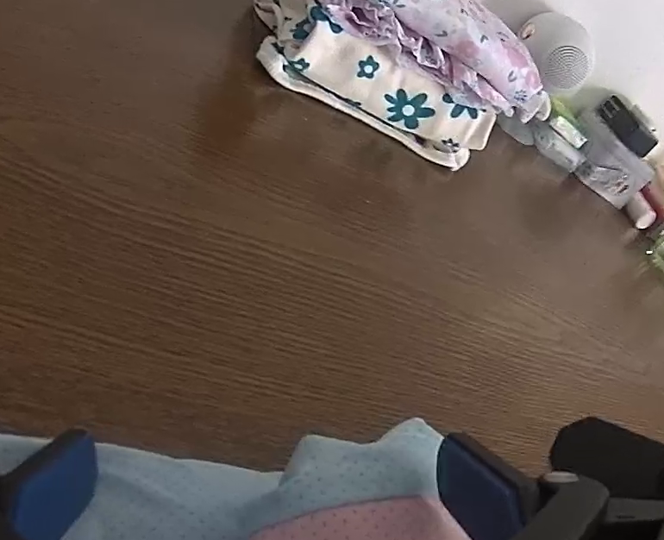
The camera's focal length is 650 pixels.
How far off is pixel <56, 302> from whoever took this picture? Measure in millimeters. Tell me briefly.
From the viewpoint of this photo, pixel <56, 302> is 186 millimeters away.
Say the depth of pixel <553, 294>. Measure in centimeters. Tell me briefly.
Relative to the camera, pixel <553, 294> sits at a depth of 41.9 centimeters.
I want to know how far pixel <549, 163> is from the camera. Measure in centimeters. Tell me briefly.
From where the picture was taken, pixel <549, 163> is about 64.6 centimeters away.
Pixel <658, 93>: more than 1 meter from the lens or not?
No
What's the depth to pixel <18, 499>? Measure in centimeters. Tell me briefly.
Measured from the camera, pixel <18, 499> is 9.0 centimeters away.
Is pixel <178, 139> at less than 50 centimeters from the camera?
Yes
